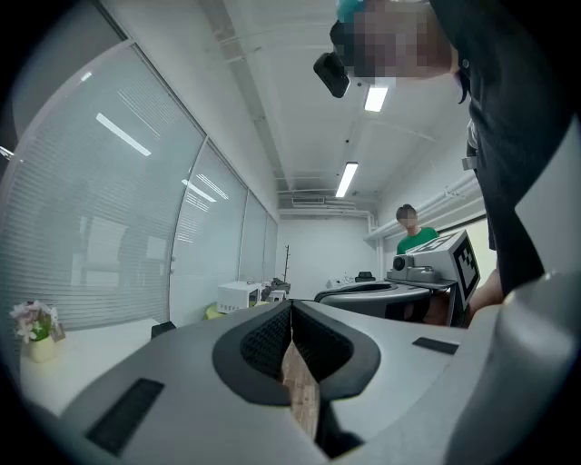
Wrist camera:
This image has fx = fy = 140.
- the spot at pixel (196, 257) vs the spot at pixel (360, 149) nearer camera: the spot at pixel (196, 257)
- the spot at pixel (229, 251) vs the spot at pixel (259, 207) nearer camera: the spot at pixel (229, 251)
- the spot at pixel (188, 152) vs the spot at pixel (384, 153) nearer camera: the spot at pixel (188, 152)
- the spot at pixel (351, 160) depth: 2.34 metres
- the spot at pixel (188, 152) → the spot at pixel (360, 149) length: 2.54 metres
